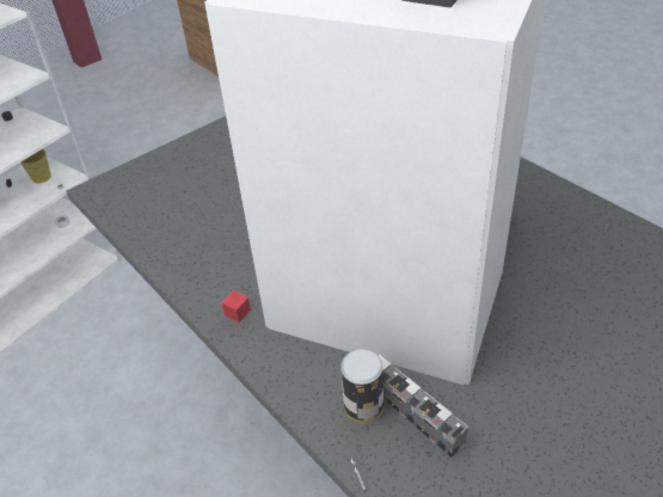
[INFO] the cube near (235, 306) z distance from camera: 127.1 centimetres.
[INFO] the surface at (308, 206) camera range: 101.0 centimetres.
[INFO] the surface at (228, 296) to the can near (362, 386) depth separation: 25.4 centimetres.
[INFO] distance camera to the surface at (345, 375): 104.2 centimetres.
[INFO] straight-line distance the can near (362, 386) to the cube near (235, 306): 34.3 centimetres.
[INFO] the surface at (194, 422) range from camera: 211.8 centimetres.
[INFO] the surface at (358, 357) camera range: 106.2 centimetres.
